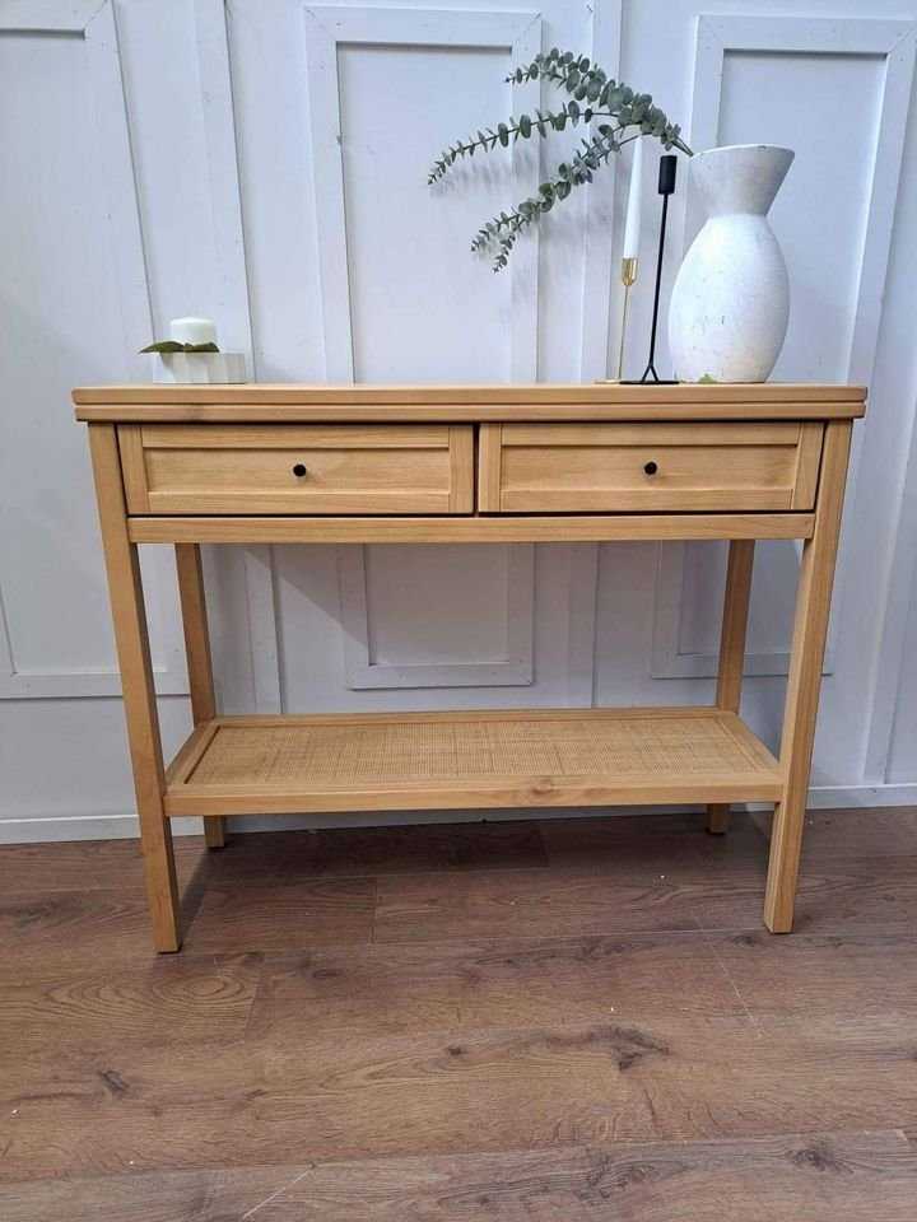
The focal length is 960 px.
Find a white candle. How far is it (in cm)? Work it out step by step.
Location: (634, 203)
Opposite edges: (629, 257), (639, 136)
Size in the image = √((639 − 629)² + (257 − 136)²) = 121 px
Physical size ≈ 17.3 cm
Distance = focal length × physical size / size in the image = 960 × 17.3 / 121 = 137.3 cm
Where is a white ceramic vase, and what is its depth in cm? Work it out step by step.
Location: (732, 271)
Opposite edges: (720, 381), (745, 144)
Size in the image = √((745 − 720)² + (381 − 144)²) = 238 px
Physical size ≈ 31.3 cm
Distance = focal length × physical size / size in the image = 960 × 31.3 / 238 = 126.3 cm
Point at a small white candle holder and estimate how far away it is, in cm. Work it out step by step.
Location: (196, 360)
Opposite edges: (149, 353), (243, 365)
Size in the image = √((243 − 149)² + (365 − 353)²) = 95 px
Physical size ≈ 12.8 cm
Distance = focal length × physical size / size in the image = 960 × 12.8 / 95 = 129.3 cm
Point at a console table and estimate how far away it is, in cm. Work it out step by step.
Location: (468, 498)
Opposite edges: (111, 593), (831, 581)
Size in the image = √((831 − 111)² + (593 − 581)²) = 720 px
Physical size ≈ 91.4 cm
Distance = focal length × physical size / size in the image = 960 × 91.4 / 720 = 121.9 cm
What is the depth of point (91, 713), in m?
1.607
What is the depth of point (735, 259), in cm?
125.3
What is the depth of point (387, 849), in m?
1.606
